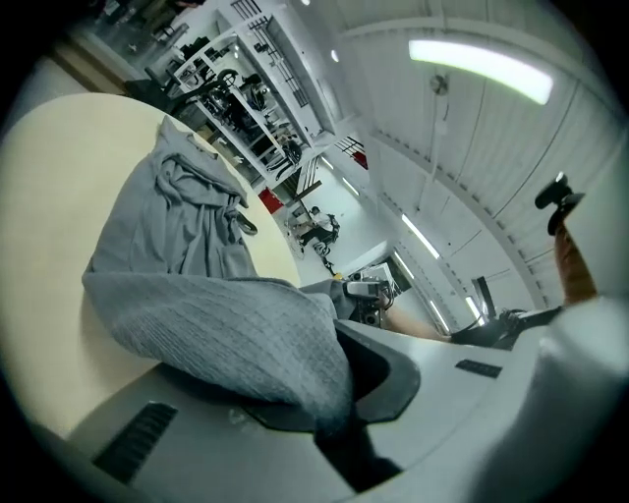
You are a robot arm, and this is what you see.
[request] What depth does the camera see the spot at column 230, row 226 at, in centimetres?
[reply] Its depth is about 36.1 cm.
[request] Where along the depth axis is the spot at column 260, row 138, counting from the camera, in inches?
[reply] It's about 114.2 in away.
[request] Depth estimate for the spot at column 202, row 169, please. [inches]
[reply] Around 14.6 in.
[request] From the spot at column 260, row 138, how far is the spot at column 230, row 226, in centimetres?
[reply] 378.8 cm
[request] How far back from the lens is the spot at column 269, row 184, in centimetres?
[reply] 217.3 cm from the camera.
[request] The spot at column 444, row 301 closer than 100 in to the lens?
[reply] no
